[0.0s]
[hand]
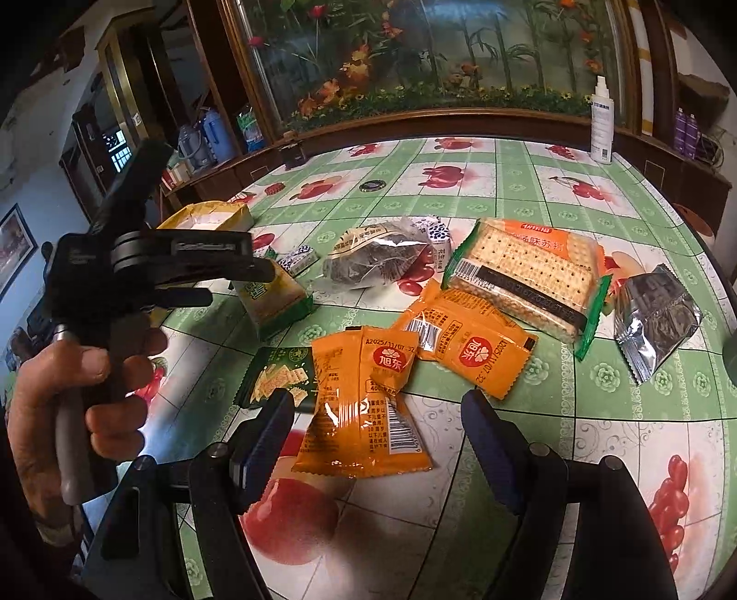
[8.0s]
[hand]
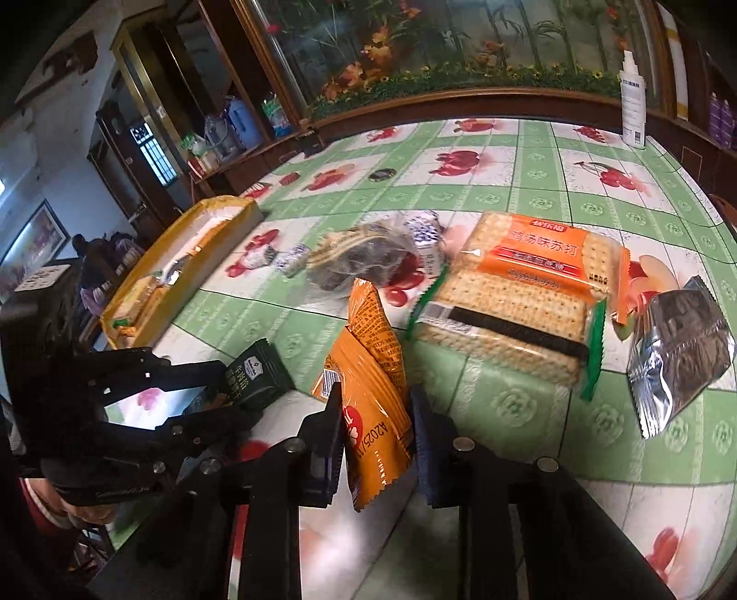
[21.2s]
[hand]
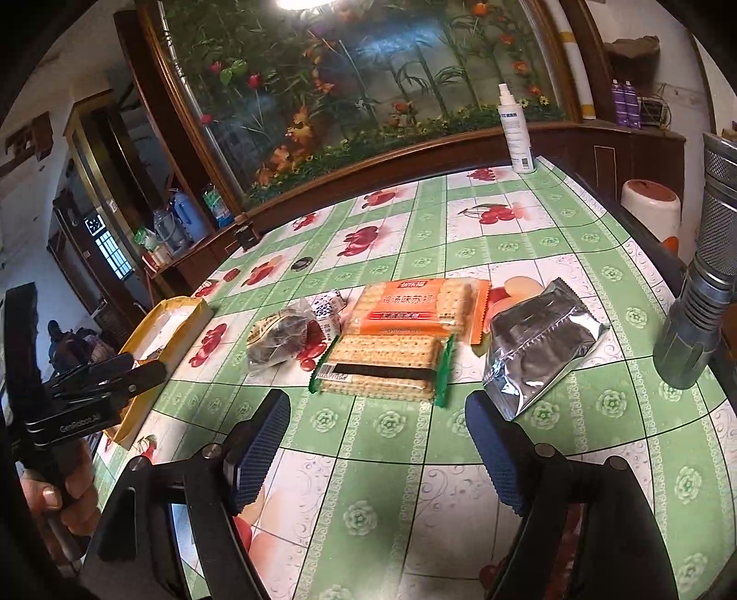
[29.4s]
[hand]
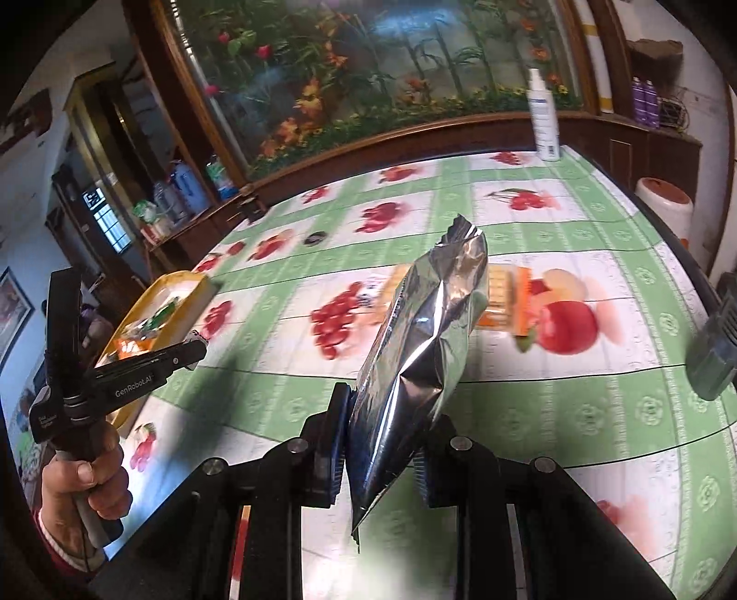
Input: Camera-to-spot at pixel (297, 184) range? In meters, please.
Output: 1.264 m
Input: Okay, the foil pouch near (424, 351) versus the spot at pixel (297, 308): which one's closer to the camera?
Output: the foil pouch near (424, 351)
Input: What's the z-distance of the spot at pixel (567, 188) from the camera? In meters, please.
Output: 0.299 m
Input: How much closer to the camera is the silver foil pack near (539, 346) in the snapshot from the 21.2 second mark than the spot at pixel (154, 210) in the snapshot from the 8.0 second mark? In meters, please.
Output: 2.498 m
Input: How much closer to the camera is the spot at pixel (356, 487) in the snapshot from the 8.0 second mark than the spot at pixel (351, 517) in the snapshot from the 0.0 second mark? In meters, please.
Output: 0.026 m
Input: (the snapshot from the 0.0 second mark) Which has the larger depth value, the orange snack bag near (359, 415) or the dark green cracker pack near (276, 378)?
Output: the dark green cracker pack
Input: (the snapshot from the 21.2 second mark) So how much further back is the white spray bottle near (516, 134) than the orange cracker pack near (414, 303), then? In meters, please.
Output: 0.144 m
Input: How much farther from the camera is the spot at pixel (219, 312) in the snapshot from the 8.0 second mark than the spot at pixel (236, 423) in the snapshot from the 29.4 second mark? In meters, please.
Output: 0.050 m
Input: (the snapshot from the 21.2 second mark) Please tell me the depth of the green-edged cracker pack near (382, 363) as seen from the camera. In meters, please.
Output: 0.200 m
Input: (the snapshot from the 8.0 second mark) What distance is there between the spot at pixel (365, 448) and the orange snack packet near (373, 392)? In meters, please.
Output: 0.020 m
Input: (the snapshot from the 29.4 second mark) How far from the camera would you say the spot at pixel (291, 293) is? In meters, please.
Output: 0.323 m
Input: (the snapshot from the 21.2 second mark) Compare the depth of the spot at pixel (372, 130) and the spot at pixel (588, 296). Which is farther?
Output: the spot at pixel (372, 130)
